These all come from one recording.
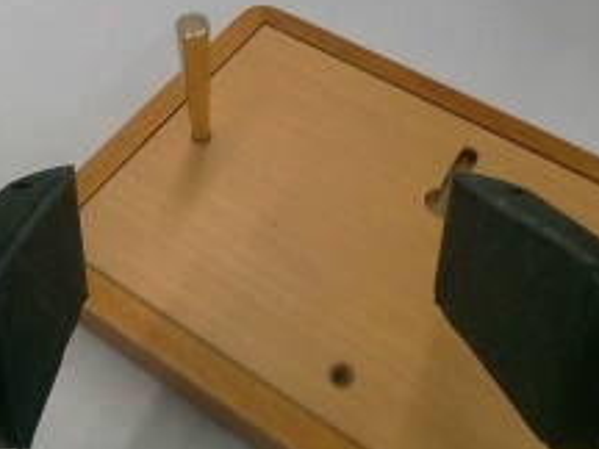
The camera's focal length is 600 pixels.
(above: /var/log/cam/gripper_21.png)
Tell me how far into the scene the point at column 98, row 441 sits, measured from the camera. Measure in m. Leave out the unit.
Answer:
0.142
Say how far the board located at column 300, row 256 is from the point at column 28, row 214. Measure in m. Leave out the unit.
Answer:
0.082
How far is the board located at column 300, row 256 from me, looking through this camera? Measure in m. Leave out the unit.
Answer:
0.153
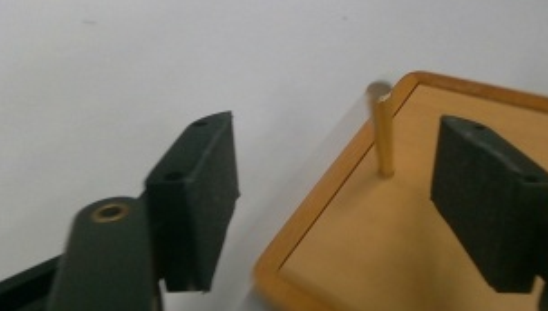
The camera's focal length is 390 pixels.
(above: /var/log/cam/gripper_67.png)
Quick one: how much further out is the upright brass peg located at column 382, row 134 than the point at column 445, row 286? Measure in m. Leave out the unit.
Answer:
0.031
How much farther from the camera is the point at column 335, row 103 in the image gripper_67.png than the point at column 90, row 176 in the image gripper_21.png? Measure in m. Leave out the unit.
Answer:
0.025
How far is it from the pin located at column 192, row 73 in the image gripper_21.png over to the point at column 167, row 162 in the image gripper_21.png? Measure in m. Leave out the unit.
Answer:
0.026
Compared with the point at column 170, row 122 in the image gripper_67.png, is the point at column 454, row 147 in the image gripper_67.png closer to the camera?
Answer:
Yes
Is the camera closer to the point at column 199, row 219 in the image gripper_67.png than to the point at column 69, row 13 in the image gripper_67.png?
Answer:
Yes
